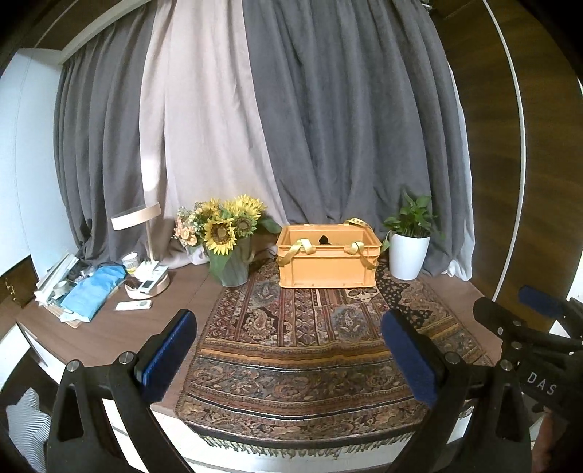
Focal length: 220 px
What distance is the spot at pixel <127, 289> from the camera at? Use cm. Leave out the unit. 62.0
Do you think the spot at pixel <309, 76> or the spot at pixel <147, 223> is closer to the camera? spot at pixel <309, 76>
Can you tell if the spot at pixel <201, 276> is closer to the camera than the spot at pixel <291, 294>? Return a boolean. False
